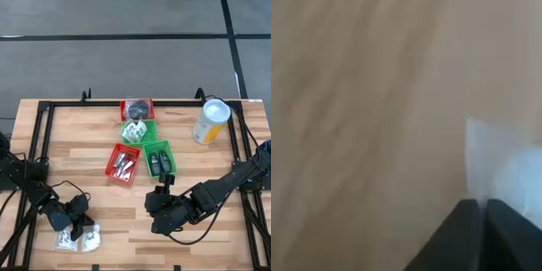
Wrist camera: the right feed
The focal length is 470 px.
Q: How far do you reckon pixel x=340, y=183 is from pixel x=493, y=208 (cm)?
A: 3.6 cm.
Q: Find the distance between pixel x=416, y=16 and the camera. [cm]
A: 13.3 cm.
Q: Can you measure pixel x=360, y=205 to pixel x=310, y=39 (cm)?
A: 4.2 cm.
